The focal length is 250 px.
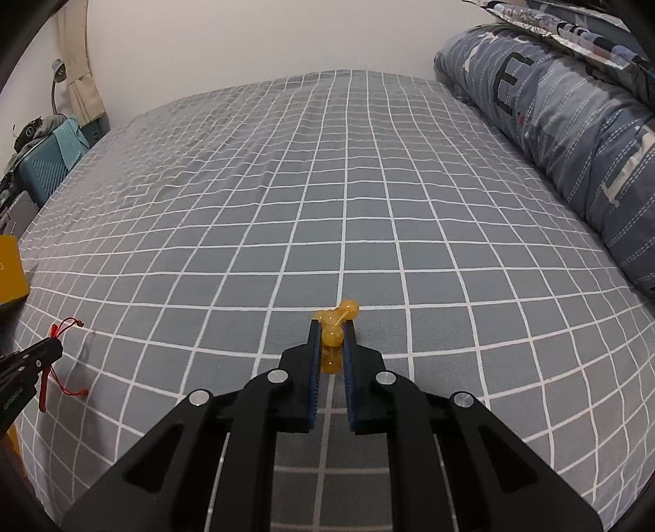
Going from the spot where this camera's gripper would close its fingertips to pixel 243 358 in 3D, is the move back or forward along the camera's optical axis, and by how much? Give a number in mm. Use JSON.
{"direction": "forward", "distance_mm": 23}

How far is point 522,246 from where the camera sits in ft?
0.705

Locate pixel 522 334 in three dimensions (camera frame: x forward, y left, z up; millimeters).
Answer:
(148, -143, -52)

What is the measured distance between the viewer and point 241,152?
15.58 inches

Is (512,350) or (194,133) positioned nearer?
(512,350)

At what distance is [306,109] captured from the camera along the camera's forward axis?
1.666ft

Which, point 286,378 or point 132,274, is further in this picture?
point 132,274

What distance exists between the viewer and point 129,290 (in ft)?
0.634

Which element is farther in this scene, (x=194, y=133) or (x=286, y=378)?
(x=194, y=133)

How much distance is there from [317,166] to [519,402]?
356mm

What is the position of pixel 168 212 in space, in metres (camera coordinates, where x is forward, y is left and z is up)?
(0.285, 0.225, 0.074)

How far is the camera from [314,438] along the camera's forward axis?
118 millimetres

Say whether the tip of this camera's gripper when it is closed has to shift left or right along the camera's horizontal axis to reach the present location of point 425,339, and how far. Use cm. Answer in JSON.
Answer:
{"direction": "right", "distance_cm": 6.0}

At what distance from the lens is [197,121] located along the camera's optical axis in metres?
0.545

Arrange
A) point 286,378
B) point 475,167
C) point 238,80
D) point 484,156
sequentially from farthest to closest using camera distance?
point 238,80 → point 484,156 → point 475,167 → point 286,378

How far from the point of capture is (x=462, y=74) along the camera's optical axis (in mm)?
463

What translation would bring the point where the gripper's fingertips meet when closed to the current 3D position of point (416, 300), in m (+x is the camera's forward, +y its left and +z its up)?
(0.051, -0.060, 0.011)

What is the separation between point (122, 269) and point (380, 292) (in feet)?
0.915

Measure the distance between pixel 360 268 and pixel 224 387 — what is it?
138 mm

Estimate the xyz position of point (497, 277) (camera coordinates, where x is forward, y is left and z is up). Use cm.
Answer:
(18.9, -14.4, -0.9)

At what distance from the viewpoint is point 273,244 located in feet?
0.760

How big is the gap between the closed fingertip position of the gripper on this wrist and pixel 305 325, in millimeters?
47

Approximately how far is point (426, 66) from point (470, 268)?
81.7 centimetres

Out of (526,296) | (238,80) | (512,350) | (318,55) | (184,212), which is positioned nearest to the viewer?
(512,350)

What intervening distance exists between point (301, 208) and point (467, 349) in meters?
0.213

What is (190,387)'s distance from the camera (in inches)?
5.30

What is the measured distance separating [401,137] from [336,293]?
35.7 cm
